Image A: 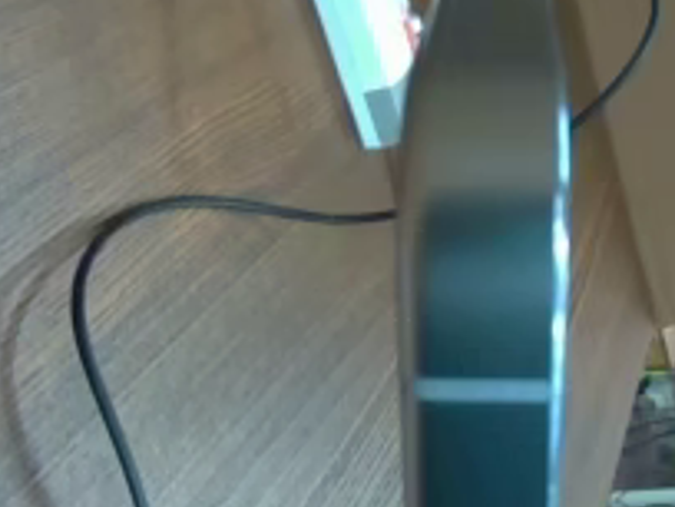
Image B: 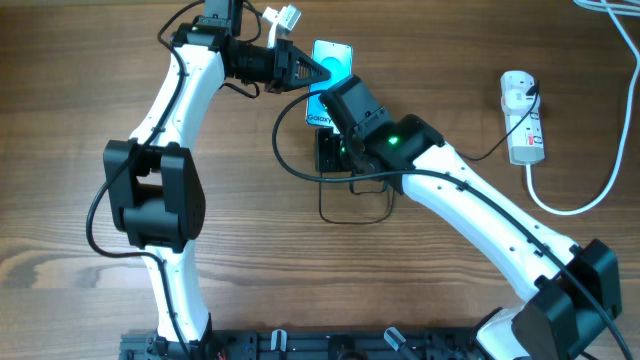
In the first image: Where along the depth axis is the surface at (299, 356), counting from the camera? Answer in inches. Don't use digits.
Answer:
Eighteen inches
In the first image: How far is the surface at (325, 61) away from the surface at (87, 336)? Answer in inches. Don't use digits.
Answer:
Eight inches
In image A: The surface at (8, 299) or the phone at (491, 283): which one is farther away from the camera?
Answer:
The surface at (8, 299)
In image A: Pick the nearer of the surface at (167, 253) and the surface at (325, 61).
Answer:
The surface at (167, 253)
